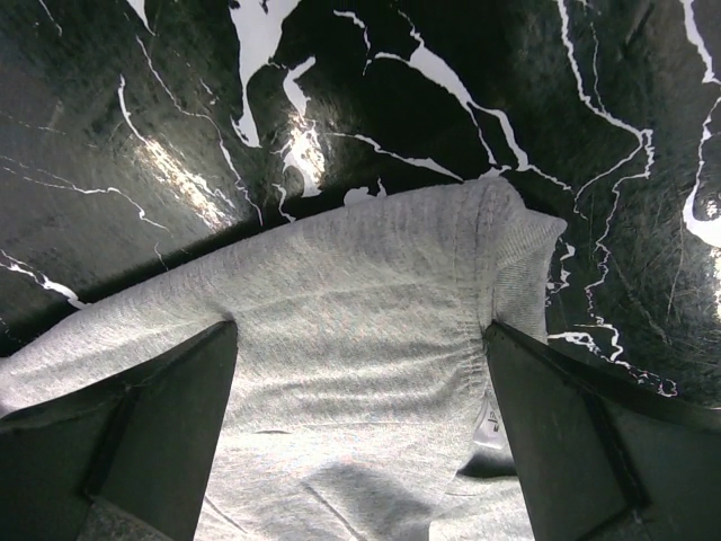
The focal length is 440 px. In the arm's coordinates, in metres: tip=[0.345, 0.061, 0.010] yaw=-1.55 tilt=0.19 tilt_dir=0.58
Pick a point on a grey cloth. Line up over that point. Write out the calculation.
Grey cloth: pixel (362, 304)
Spot straight below the gripper: (359, 332)
Gap right in the image ≈ 0.001 m
Gap up in the image ≈ 0.015 m
Image right, in the arm's axes = (cos(yaw), sin(yaw)) = (cos(-1.55), sin(-1.55)) = (0.021, -1.000)
Image up, in the arm's axes = (-sin(yaw), cos(yaw)) = (1.000, 0.021)
Move = gap right × image right + gap up × image up = 0.001 × (0.021, -1.000) + 0.015 × (1.000, 0.021) = (0.015, -0.001) m
Goal = tip + move = (0.345, 0.061) + (0.015, -0.001) = (0.360, 0.060) m
Length of the move = √(0.015² + (-0.001)²) = 0.015 m
Lined up already (within 0.02 m)? 0.015 < 0.02, so yes
